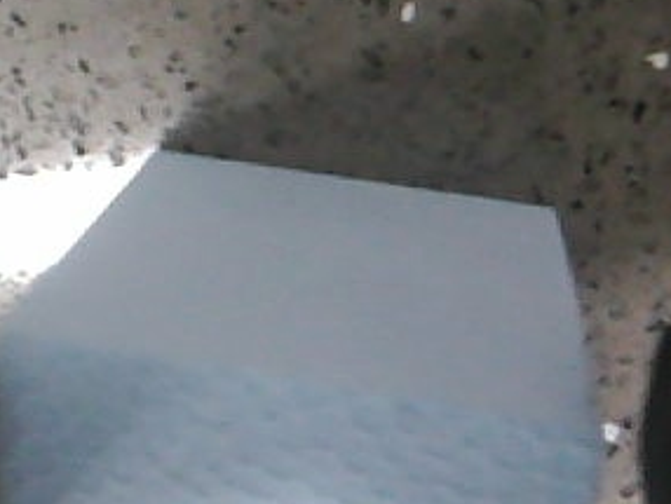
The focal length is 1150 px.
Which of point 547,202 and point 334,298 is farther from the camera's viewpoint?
point 547,202

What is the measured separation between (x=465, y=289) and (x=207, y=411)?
0.037 metres

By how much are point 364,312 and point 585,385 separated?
24mm

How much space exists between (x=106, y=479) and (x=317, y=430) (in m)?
0.021

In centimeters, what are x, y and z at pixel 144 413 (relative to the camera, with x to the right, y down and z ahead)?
(-1.8, 1.5, 11.1)

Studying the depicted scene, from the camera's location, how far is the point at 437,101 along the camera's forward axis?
0.162 metres

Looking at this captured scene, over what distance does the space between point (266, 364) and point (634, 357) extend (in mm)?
80

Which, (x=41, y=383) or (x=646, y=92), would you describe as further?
(x=646, y=92)

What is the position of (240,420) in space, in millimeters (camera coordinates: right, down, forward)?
(-9, 16, 111)

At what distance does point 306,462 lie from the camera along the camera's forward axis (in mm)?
111

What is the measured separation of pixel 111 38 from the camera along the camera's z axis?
16.5 cm

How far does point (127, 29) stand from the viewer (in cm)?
16.4

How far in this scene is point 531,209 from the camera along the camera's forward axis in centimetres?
16.4

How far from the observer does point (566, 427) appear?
0.354ft

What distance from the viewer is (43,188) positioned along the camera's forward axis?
0.571 ft

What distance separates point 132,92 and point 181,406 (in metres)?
0.069

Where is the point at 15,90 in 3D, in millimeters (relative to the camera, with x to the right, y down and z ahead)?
(-47, -24, 169)

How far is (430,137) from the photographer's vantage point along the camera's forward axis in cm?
16.4

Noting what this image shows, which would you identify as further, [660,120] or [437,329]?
[660,120]

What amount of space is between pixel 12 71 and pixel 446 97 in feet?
0.209

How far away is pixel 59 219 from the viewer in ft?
0.575
